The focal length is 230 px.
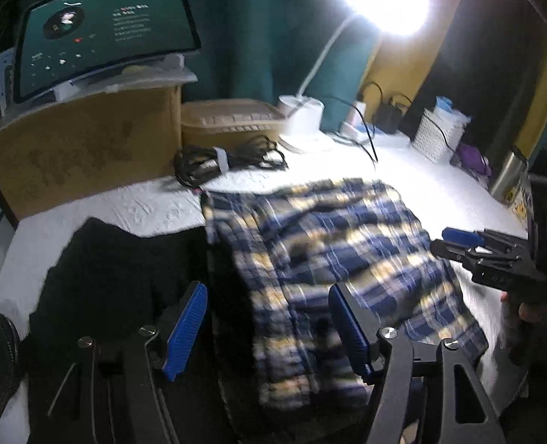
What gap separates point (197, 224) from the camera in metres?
0.218

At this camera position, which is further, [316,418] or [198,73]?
[198,73]

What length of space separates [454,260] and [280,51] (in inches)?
15.08

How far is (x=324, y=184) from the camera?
0.185 m

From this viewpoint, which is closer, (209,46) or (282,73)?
(209,46)

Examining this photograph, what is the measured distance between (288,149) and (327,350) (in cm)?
31.8

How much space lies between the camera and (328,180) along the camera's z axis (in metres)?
0.189

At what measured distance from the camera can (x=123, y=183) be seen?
0.237 m

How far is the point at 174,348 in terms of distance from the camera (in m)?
0.067

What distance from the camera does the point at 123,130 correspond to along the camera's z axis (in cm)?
19.2

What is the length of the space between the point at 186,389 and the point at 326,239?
0.445 ft

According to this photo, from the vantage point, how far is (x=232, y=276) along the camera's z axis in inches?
5.58

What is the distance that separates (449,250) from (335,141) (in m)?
0.317

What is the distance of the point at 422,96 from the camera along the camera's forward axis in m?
0.417

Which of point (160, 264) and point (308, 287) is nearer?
point (308, 287)

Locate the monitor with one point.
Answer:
[98, 39]

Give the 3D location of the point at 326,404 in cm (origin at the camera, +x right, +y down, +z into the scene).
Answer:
(2.9, 9.5, 8.8)

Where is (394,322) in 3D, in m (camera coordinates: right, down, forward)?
(0.088, 0.071, 0.135)
